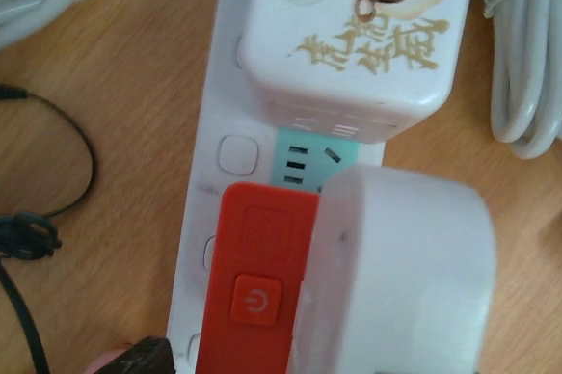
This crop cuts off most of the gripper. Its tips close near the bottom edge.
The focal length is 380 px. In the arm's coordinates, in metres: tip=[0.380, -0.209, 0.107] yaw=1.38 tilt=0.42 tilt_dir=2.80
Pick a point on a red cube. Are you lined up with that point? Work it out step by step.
Red cube: pixel (254, 296)
Spot straight below the gripper: (287, 353)
Error right in the image: about -0.009 m
Error up in the image: about 0.015 m
Image right, in the arm's axes = (cos(yaw), sin(yaw)) = (cos(1.38), sin(1.38)) = (0.190, 0.982)
Image up, in the arm's axes = (-sin(yaw), cos(yaw)) = (-0.982, 0.190)
Move = error right * image right + error up * image up = -0.009 * (0.190, 0.982) + 0.015 * (-0.982, 0.190) = (-0.016, -0.006) m
New position = tip + move = (0.380, -0.209) + (-0.016, -0.006) = (0.364, -0.215) m
Distance to move = sqrt((-0.016)^2 + (-0.006)^2) = 0.017 m
Lined up (within 0.02 m)? 0.017 < 0.02, so yes
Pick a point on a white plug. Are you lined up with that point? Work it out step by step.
White plug: pixel (394, 315)
Spot straight below the gripper: (287, 353)
Error right in the image: about 0.010 m
Error up in the image: about 0.024 m
Image right, in the arm's axes = (cos(yaw), sin(yaw)) = (cos(1.38), sin(1.38)) = (0.190, 0.982)
Image up, in the arm's axes = (-sin(yaw), cos(yaw)) = (-0.982, 0.190)
Move = error right * image right + error up * image up = 0.010 * (0.190, 0.982) + 0.024 * (-0.982, 0.190) = (-0.022, 0.014) m
New position = tip + move = (0.380, -0.209) + (-0.022, 0.014) = (0.358, -0.195) m
Distance to move = sqrt((-0.022)^2 + 0.014^2) = 0.026 m
Lined up (within 0.02 m)? 0.026 >= 0.02, so no
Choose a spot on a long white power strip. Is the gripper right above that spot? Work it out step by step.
Long white power strip: pixel (206, 199)
Spot straight below the gripper: (287, 353)
Error right in the image: about -0.031 m
Error up in the image: about 0.042 m
Image right, in the arm's axes = (cos(yaw), sin(yaw)) = (cos(1.38), sin(1.38)) = (0.190, 0.982)
Image up, in the arm's axes = (-sin(yaw), cos(yaw)) = (-0.982, 0.190)
Move = error right * image right + error up * image up = -0.031 * (0.190, 0.982) + 0.042 * (-0.982, 0.190) = (-0.047, -0.022) m
New position = tip + move = (0.380, -0.209) + (-0.047, -0.022) = (0.333, -0.231) m
Distance to move = sqrt((-0.047)^2 + (-0.022)^2) = 0.052 m
Lined up (within 0.02 m)? 0.052 >= 0.02, so no
